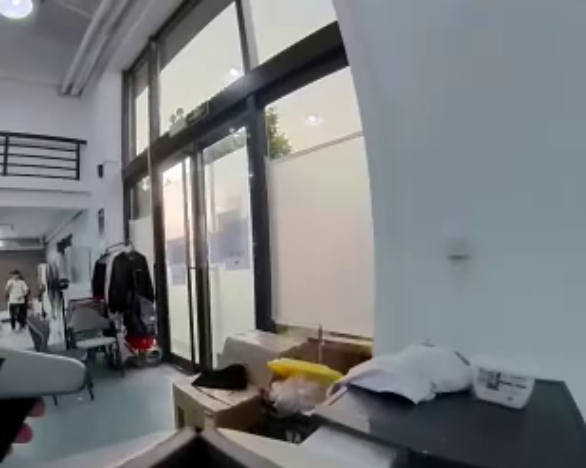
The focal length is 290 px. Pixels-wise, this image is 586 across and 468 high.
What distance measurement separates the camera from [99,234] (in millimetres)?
3498

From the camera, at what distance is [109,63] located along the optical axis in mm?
3589

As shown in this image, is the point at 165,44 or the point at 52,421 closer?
the point at 52,421

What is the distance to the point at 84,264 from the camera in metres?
3.620

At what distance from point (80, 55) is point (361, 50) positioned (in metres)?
4.258

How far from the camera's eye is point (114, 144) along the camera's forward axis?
3.635 m

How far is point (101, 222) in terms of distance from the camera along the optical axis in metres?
3.443

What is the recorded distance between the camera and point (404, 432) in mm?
499

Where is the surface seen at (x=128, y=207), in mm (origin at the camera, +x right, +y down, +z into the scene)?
(-2252, -452, 3586)

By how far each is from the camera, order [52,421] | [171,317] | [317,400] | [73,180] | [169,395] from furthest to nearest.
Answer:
[73,180]
[171,317]
[169,395]
[52,421]
[317,400]

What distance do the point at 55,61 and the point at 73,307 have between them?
4.169 metres

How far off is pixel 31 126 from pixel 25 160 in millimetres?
595

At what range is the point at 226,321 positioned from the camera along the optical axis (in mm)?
2386

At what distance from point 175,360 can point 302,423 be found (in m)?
2.175

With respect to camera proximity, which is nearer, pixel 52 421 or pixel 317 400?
pixel 317 400

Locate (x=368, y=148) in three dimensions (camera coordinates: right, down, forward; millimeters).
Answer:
(373, -413, 1454)

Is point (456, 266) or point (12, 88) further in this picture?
point (12, 88)

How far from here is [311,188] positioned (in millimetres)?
2023

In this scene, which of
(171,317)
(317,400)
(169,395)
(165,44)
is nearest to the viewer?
(317,400)

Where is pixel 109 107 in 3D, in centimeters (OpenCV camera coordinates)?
(-258.1, -205.5, 364.5)

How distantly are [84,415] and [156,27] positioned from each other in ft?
15.146

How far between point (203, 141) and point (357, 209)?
5.350 ft

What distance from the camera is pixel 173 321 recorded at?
2827 millimetres
